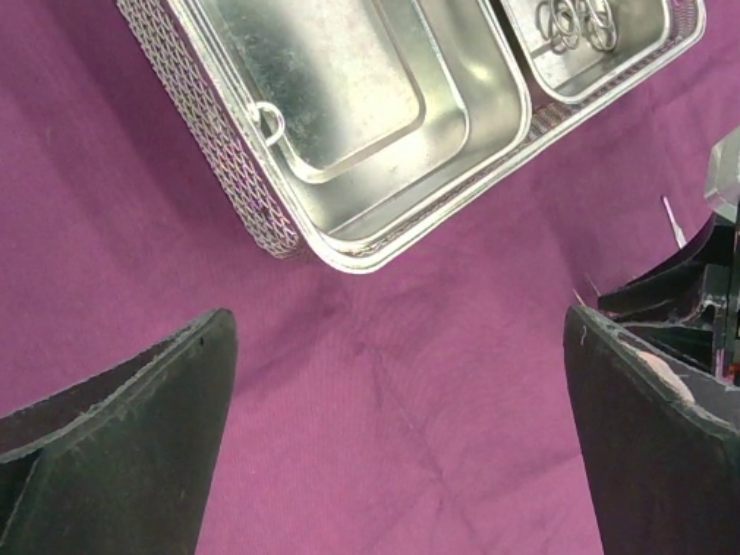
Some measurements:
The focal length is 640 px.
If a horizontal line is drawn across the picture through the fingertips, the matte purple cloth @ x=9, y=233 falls above it.
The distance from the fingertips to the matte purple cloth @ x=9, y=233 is 18.3cm.
